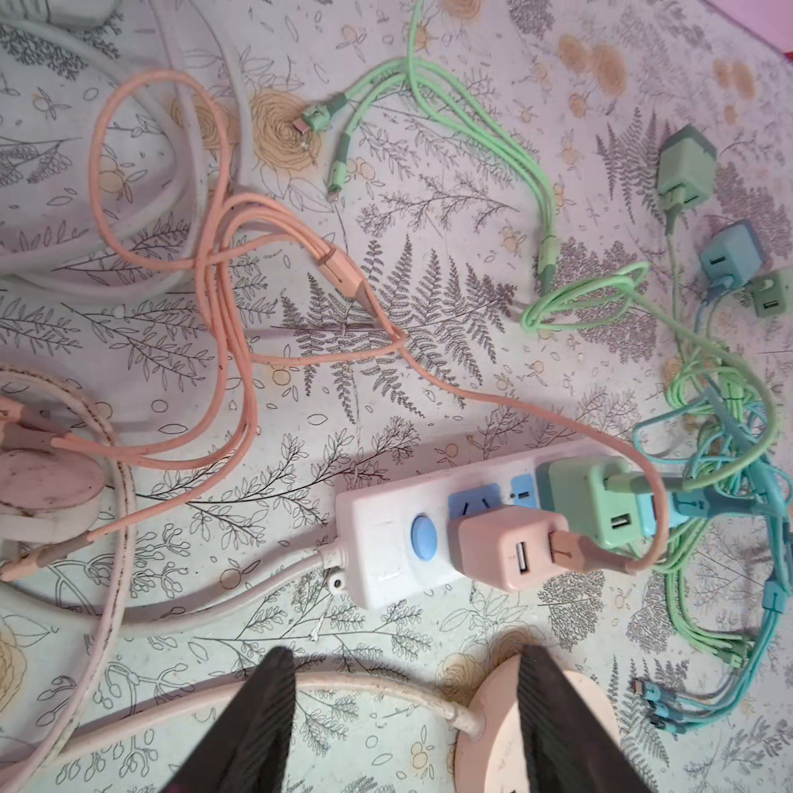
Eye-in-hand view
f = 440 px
**Which way should the camera pan to push the green plug near (590, 500) further from the centre of the view, right or left?**
Left

**If the gripper moved sideways into the pink plug near (507, 550), which side of the gripper, right or left, would lead into the contact, as the camera sees it?**
Right

**In image pixels, stepping by dx = x of the pink plug near (507, 550) minus x of the white power strip near (377, 528) moves you which way, left or right?**
Right

**Which side of centre would the green plug near (590, 500) appear on in a copy of this photo wrongly mirrored left-to-right once, left or right?**
Left

